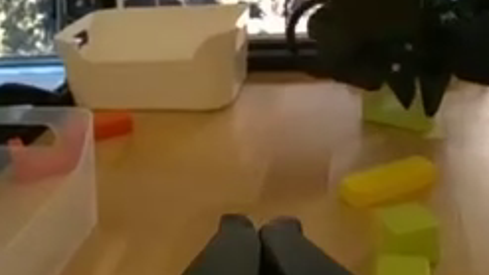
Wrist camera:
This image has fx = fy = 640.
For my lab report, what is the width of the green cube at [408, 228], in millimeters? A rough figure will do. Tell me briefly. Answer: Around 39 millimeters across.
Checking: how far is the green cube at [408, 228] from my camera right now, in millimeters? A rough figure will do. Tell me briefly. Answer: 390 millimeters.
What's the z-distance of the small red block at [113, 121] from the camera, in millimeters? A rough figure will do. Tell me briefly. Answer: Somewhere near 637 millimeters.
